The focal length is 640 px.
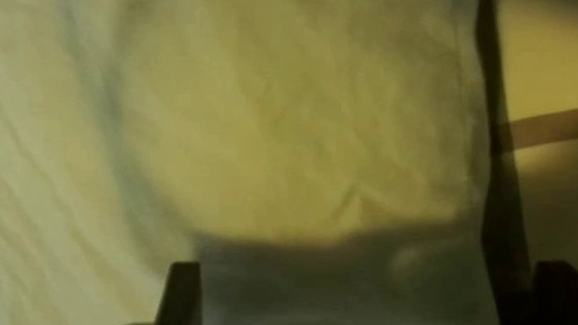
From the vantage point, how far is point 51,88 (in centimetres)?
20.9

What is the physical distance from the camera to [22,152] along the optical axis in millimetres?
228

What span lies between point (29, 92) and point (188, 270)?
0.109 meters

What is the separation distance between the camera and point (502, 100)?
0.191 metres

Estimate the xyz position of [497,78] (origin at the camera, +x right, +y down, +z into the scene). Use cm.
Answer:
(6.0, -2.4, 19.0)

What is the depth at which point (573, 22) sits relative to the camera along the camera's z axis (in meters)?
0.174

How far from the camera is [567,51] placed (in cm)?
17.7

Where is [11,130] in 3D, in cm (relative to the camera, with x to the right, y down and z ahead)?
(-10.2, -1.2, 22.8)

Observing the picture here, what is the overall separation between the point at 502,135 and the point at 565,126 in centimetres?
1.8

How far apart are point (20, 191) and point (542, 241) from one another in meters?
0.183

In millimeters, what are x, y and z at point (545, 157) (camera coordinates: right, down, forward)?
(74, -1, 189)

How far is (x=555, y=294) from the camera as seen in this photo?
0.498ft

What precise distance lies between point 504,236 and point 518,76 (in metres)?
0.051

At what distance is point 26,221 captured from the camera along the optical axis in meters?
0.239

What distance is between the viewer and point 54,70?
0.676 feet

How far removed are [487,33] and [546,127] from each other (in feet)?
0.104

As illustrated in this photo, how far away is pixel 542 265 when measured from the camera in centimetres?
16.1
